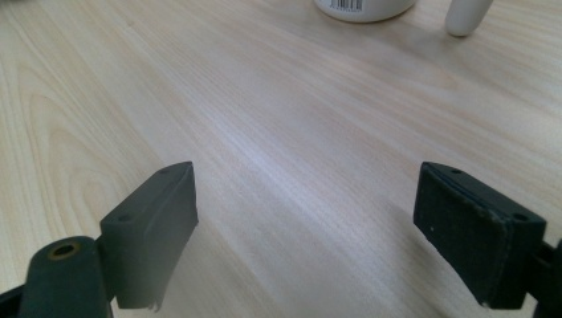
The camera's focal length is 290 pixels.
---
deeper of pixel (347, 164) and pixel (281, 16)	pixel (281, 16)
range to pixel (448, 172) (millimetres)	81
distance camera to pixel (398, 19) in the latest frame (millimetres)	177
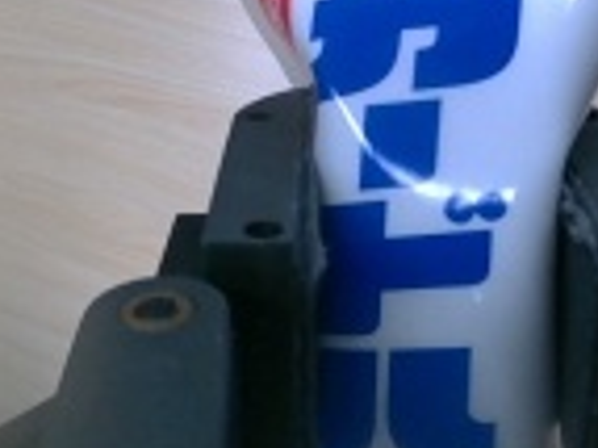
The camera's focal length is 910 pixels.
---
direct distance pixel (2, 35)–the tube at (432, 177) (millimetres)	446
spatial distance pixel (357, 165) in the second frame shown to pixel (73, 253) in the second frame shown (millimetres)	297
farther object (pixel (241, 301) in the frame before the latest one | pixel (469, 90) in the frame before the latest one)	pixel (469, 90) in the frame before the latest one
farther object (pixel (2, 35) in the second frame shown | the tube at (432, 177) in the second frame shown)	pixel (2, 35) in the second frame shown
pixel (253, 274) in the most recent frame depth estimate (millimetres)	76
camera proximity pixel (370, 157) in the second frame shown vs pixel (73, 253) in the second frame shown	pixel (370, 157) in the second frame shown
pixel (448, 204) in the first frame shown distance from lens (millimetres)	77
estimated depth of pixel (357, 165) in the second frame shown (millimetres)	90
